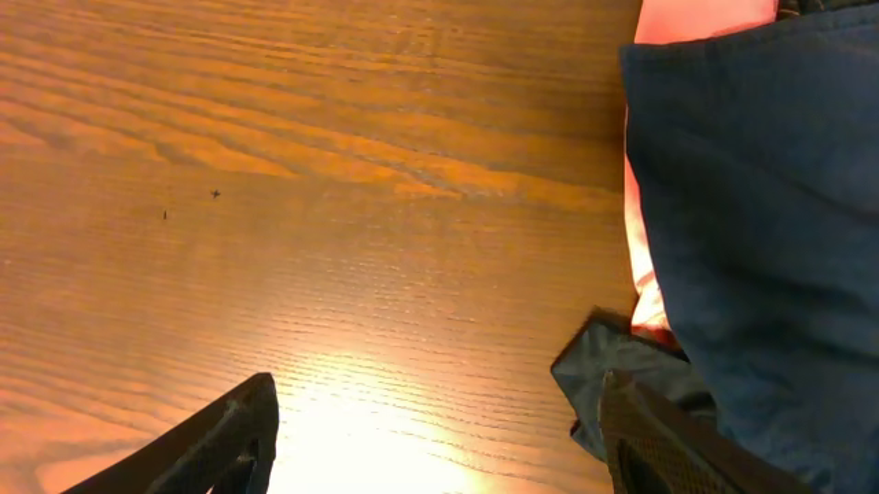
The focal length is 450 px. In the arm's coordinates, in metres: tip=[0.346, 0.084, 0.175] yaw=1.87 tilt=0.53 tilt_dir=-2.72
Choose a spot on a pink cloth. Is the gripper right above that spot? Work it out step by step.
Pink cloth: at (676, 21)
Where the gripper would land: (457, 329)
Offset right in the image ≈ 0.135 m
Offset up in the image ≈ 0.192 m
Image right, in the arm's axes = (cos(yaw), sin(yaw)) = (cos(1.87), sin(1.87)) = (-0.295, 0.956)
Image up, in the arm's axes = (-sin(yaw), cos(yaw)) = (-0.956, -0.295)
Move = offset right × image right + offset up × image up = 0.135 × (-0.295, 0.956) + 0.192 × (-0.956, -0.295) = (-0.223, 0.072) m
Target = tip + move = (0.346, 0.084) + (-0.223, 0.072) = (0.123, 0.156) m
Distance to move = √((-0.223)² + 0.072²) = 0.234 m
Lined up (within 0.02 m)? 0.234 ≥ 0.02, so no
